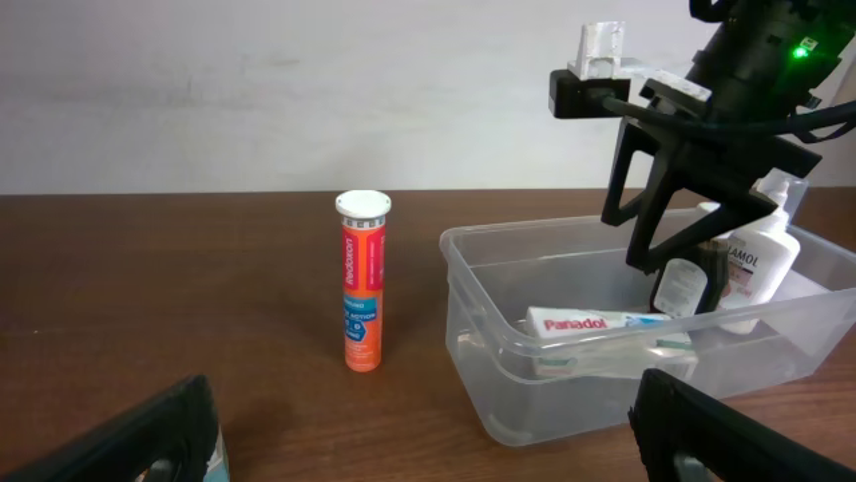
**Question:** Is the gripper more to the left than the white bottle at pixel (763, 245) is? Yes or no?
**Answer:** Yes.

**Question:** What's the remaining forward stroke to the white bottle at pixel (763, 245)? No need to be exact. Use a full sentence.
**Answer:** Only counting the approach direction, the white bottle at pixel (763, 245) is forward of the fingertip plane by 25 cm.

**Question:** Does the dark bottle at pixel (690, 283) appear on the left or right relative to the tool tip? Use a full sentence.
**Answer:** To grasp the dark bottle at pixel (690, 283), the jaws have to slide right.

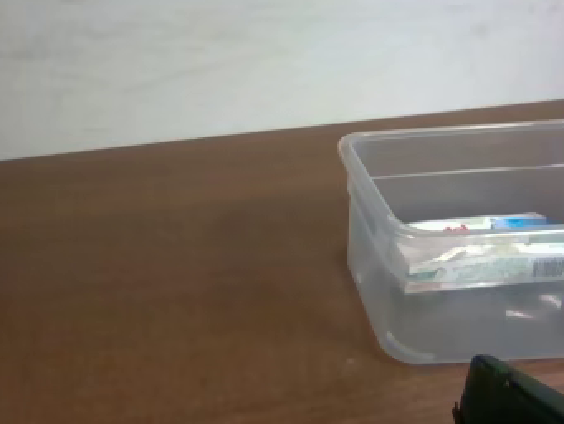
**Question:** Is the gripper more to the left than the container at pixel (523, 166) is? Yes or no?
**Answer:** Yes.

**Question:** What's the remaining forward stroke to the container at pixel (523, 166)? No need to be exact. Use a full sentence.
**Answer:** Only counting the approach direction, the container at pixel (523, 166) is forward of the fingertip plane by 28 cm.

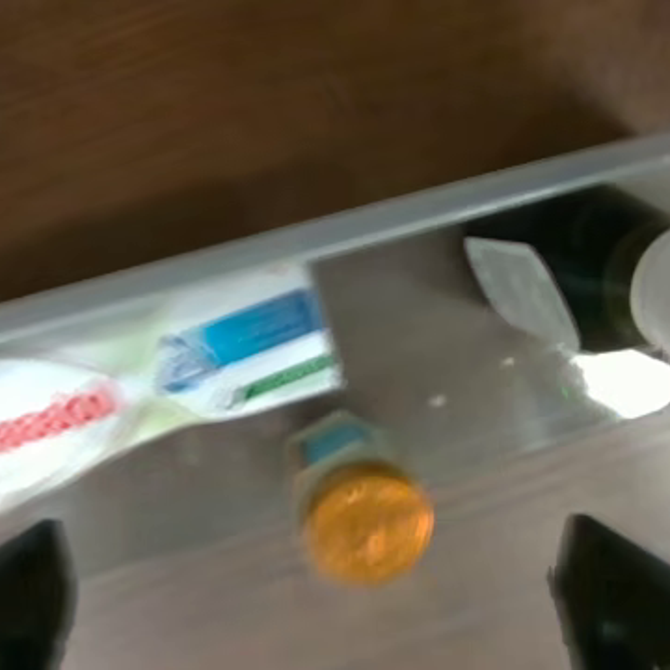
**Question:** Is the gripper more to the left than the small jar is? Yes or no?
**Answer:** Yes.

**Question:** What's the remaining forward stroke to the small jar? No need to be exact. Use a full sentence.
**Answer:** Only counting the approach direction, the small jar is forward of the fingertip plane by 8 cm.

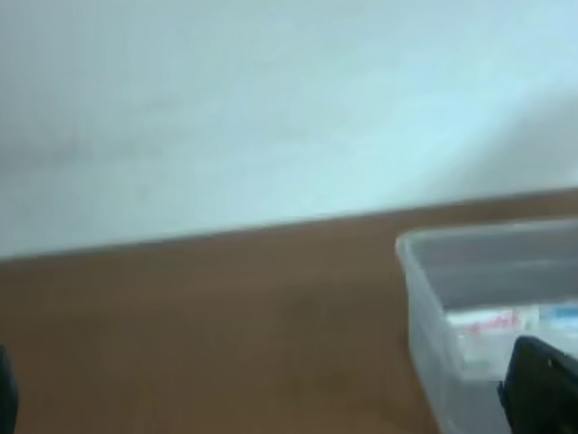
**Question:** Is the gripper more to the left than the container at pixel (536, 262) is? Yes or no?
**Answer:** Yes.

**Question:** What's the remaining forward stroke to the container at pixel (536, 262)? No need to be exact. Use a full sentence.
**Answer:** Only counting the approach direction, the container at pixel (536, 262) is forward of the fingertip plane by 26 cm.

